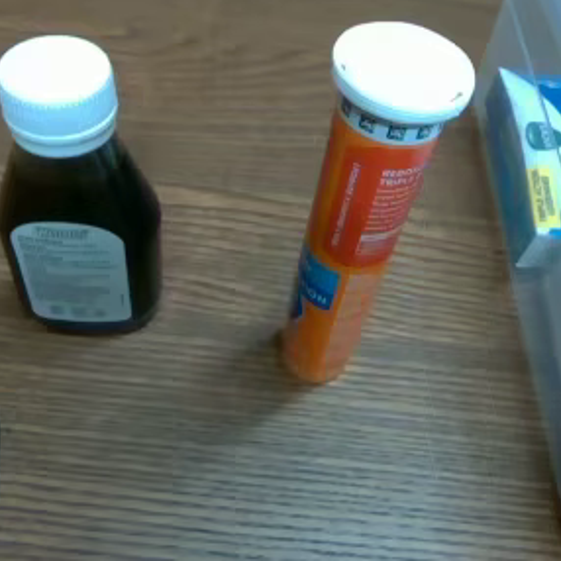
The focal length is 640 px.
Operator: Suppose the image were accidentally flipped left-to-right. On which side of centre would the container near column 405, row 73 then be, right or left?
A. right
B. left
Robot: B.
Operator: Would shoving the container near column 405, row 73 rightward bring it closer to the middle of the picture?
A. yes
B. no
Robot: B.
